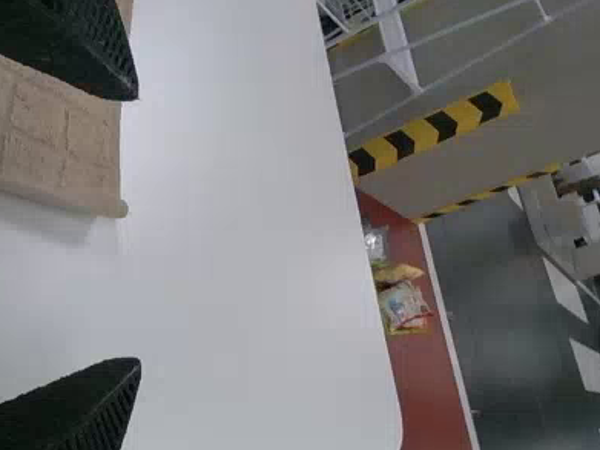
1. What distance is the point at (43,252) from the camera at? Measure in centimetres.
about 28 cm
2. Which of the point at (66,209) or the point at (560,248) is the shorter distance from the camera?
the point at (66,209)
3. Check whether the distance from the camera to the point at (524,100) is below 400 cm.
yes
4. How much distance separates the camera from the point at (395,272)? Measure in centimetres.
about 209 cm
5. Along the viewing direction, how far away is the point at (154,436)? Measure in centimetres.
about 29 cm
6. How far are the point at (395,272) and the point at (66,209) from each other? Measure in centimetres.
about 185 cm
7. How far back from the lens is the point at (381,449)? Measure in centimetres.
about 46 cm
